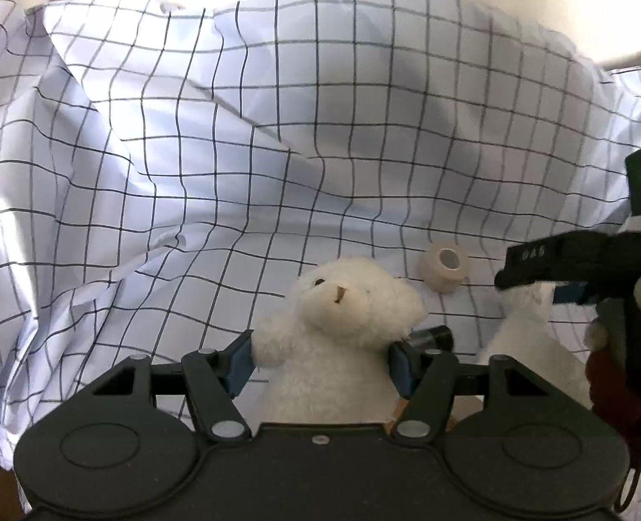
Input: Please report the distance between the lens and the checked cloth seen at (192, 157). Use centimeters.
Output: 26.3 centimetres
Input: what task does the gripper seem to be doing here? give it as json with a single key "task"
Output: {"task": "picking up a soft toy"}
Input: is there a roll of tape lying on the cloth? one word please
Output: yes
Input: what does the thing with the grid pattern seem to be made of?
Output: it seems to be made of thin woven fabric.
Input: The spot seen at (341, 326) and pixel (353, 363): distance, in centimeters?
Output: 1.6 centimetres
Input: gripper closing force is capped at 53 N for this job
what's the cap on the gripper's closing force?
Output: 53 N
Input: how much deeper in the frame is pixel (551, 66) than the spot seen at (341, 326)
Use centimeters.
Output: 9.6 centimetres
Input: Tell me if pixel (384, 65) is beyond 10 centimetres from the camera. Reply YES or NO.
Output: YES
